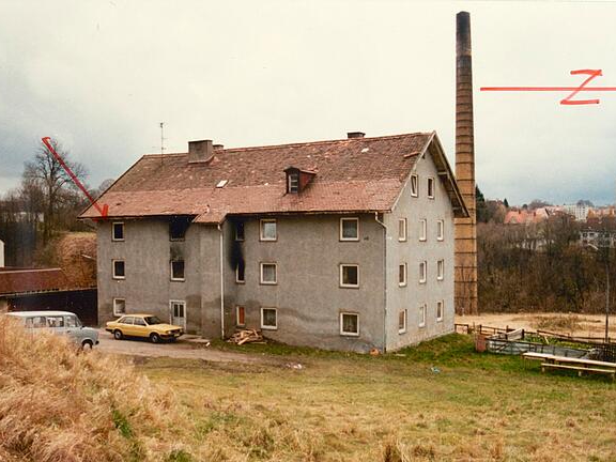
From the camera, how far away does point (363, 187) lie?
2750 cm

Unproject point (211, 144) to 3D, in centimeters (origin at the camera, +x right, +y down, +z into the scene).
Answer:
(-551, -490, 3431)

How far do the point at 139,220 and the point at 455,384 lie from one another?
18510 millimetres

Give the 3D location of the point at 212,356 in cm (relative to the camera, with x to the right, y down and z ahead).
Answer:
(-401, 526, 2526)

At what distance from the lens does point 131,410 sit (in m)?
10.4

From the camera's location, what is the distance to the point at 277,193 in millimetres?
29338

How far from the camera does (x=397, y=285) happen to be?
1087 inches

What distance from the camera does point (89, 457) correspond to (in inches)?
309

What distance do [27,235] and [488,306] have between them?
167 ft

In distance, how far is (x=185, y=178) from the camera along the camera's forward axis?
33.1 m

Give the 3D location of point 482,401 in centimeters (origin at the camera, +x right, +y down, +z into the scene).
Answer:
(508, 497, 1794)

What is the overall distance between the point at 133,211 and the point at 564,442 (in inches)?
965

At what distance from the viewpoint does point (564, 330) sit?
46.0m

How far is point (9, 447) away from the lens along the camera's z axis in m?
7.58

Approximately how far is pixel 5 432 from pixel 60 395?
169 cm

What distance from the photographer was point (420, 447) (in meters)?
11.6

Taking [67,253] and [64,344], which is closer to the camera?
[64,344]

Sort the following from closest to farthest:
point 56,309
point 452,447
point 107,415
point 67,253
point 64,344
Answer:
point 107,415, point 452,447, point 64,344, point 56,309, point 67,253

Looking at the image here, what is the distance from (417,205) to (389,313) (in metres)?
6.17

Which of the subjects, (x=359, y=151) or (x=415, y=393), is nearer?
(x=415, y=393)

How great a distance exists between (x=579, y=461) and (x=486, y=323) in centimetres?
3821

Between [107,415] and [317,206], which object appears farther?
[317,206]

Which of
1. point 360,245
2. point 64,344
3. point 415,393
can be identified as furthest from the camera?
point 360,245
